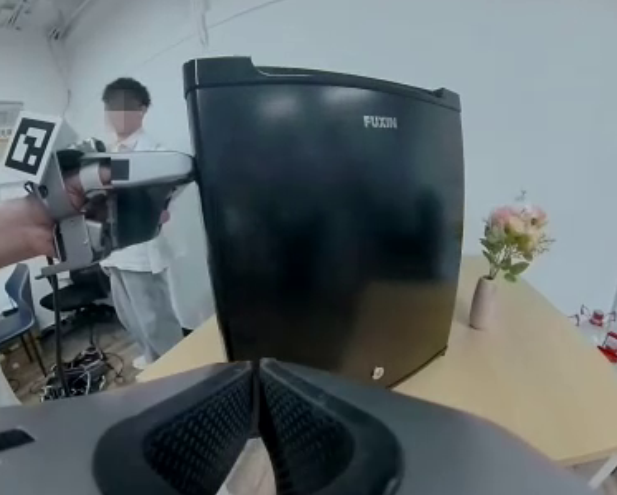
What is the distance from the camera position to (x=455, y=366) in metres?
0.451

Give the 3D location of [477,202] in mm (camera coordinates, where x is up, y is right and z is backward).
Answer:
(196, 786, -1080)

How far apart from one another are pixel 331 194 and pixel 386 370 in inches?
11.61

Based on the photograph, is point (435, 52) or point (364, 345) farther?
point (435, 52)

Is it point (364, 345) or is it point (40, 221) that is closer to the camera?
point (40, 221)

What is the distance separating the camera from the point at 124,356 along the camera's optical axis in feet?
4.704

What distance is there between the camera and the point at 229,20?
108.8 cm

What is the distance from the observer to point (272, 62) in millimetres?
1116

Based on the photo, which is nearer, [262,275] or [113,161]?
[113,161]

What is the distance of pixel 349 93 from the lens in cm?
25.6

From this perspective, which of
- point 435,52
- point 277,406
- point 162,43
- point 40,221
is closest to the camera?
point 277,406

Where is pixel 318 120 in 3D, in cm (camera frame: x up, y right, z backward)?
(13.2, 1.4, -24.5)

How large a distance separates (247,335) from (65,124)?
0.273 m

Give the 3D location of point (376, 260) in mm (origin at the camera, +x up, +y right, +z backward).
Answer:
(-17, 85, -317)

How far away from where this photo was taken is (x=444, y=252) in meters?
0.392

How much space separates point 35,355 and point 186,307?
1.317m

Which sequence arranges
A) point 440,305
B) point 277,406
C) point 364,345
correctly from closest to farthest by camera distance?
point 277,406, point 364,345, point 440,305

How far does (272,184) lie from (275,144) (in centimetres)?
3.9

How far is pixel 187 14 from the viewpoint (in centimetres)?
111.1

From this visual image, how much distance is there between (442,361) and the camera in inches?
18.50

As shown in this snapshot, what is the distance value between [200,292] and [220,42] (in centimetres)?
161.6

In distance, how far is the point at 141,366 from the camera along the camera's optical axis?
136.4 centimetres

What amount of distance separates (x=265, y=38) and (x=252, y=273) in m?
1.429
